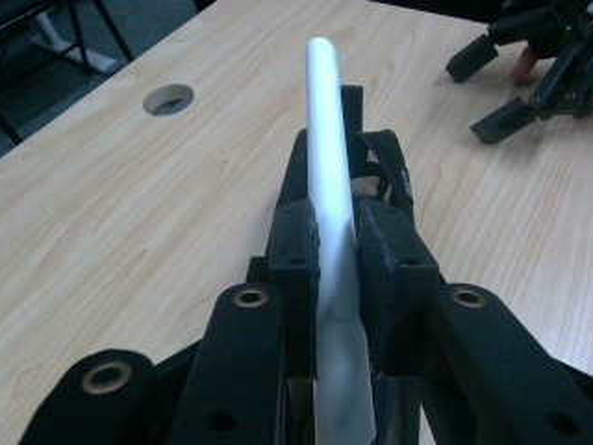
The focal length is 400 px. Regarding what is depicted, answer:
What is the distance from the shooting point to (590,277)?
0.800 ft

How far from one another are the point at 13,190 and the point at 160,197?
0.430 feet

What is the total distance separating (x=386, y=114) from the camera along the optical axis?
0.350 m

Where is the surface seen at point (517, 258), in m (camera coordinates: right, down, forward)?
(0.142, 0.023, 0.255)

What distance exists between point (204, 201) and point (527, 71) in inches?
11.66

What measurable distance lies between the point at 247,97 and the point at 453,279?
9.78 inches

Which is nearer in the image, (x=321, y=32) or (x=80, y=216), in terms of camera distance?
(x=80, y=216)

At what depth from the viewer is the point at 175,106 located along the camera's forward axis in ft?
1.281

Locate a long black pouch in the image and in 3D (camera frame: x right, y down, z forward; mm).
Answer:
(386,162), at (49, -33, 218)

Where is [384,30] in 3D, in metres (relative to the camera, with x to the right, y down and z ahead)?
(0.095, -0.207, 0.433)

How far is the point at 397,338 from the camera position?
79 millimetres

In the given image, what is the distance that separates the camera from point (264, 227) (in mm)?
288

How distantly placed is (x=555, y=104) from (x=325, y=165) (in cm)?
22.9

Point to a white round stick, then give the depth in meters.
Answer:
[325,130], 0.142 meters

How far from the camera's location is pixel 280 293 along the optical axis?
74mm

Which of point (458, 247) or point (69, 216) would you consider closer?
point (458, 247)

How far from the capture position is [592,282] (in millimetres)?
242

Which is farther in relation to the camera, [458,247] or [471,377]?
[458,247]

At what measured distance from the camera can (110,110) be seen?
1.276 feet
